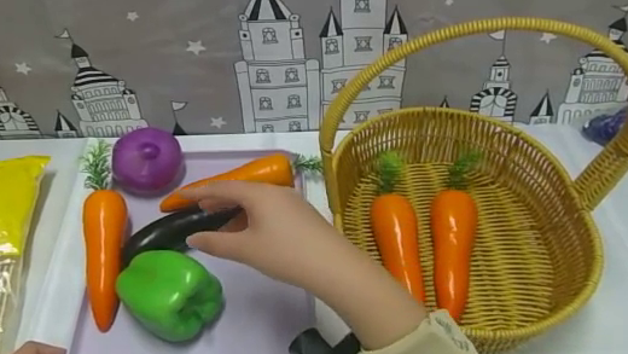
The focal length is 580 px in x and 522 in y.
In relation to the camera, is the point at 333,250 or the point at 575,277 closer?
the point at 333,250

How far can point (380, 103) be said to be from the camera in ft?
2.298

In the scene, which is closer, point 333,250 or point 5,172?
point 333,250

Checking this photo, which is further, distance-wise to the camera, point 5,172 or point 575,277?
point 5,172

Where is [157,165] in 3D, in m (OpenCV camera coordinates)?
(-0.167, -0.013, 0.608)

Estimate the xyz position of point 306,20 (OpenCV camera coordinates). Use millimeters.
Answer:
(-8, -182, 598)

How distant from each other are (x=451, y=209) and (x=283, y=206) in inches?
9.68

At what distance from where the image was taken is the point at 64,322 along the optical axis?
1.723ft

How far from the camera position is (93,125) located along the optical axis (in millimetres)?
688

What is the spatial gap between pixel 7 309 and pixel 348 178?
1.156 feet

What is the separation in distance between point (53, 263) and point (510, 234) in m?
0.458

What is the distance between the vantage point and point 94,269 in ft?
1.773

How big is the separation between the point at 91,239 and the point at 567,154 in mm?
535

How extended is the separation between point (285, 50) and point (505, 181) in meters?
0.283

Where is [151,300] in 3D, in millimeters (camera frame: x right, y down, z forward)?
(-136, 114, 489)

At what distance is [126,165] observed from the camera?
60.8 centimetres

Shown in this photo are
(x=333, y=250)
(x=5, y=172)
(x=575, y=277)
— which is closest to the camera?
(x=333, y=250)

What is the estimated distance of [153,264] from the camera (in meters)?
0.505

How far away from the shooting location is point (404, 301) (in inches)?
15.06

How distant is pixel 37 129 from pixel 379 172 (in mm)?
418

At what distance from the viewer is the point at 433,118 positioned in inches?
25.40

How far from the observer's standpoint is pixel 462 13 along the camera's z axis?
60.8 centimetres

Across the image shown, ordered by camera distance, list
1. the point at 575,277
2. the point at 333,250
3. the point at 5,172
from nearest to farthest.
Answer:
the point at 333,250
the point at 575,277
the point at 5,172
